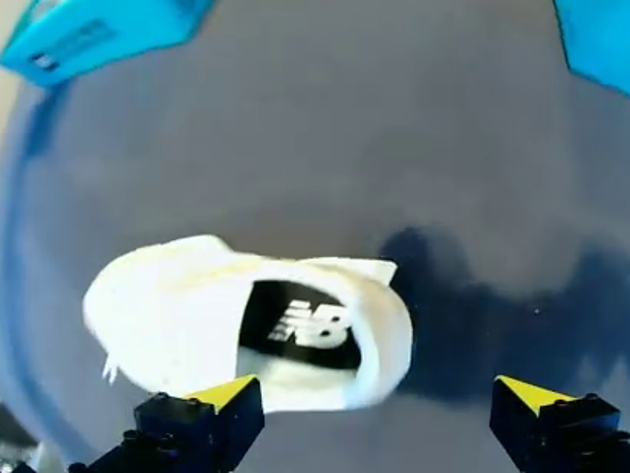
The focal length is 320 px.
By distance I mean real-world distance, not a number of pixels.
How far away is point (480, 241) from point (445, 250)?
30 mm

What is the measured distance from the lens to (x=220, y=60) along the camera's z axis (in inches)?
11.42

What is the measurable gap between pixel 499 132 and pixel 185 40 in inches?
13.66

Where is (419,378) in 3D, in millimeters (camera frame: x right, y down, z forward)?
(81, 114, 230)

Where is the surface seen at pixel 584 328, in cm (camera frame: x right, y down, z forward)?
(23.2, 7.8, 19.9)

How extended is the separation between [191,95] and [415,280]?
0.280 m

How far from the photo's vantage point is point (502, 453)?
205mm

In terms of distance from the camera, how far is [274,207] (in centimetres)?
26.5

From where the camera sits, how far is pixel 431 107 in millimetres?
243

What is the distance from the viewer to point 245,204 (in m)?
0.270

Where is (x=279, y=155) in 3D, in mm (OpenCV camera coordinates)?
(-32, -68, 267)

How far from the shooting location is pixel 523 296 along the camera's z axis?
0.216 m

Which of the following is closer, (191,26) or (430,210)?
(430,210)

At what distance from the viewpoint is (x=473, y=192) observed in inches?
9.11

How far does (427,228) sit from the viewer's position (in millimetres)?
237

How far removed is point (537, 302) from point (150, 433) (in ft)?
0.886

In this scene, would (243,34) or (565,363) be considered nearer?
(565,363)

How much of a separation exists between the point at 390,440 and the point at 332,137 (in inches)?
10.30

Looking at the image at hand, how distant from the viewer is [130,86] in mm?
318

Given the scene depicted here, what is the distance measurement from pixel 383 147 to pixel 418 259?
0.308 ft
